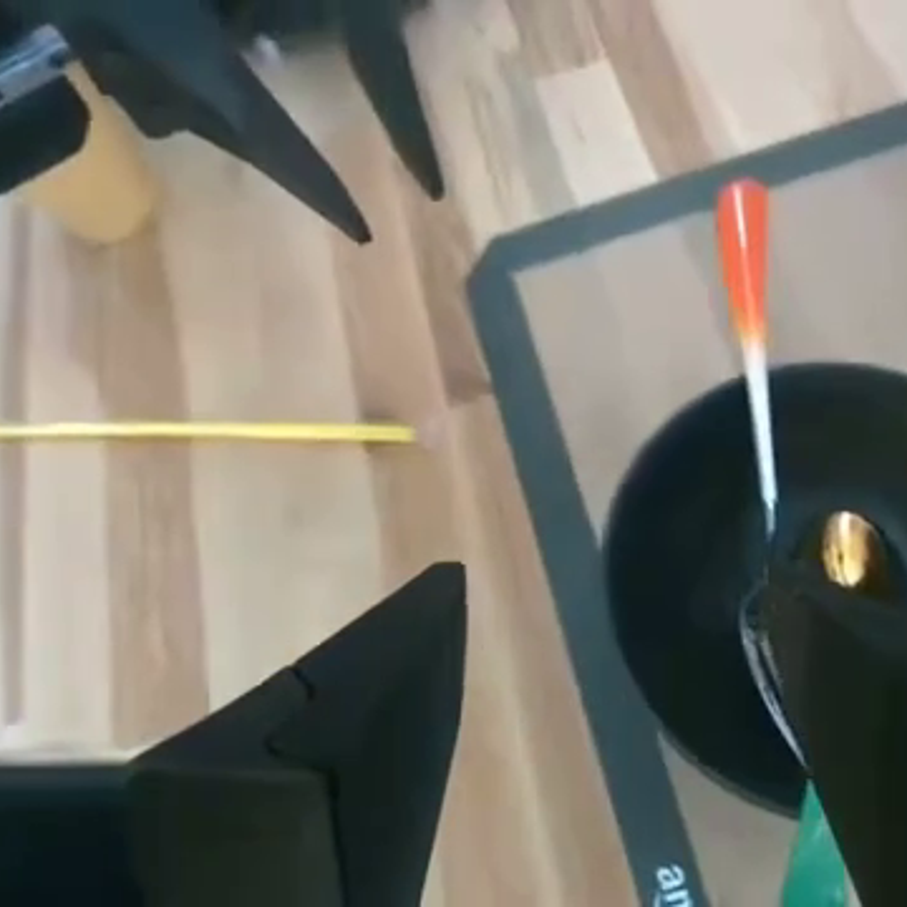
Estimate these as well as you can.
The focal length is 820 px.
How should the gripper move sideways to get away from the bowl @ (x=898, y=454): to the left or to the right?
Left.

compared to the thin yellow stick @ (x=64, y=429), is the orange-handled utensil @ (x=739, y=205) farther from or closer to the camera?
Closer.

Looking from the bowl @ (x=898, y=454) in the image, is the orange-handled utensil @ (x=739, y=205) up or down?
Up.

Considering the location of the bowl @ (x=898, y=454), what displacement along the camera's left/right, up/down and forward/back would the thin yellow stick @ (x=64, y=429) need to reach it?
Right by 36.9 cm, down by 1.4 cm, back by 12.9 cm.

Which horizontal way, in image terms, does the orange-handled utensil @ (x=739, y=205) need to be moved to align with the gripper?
Left.

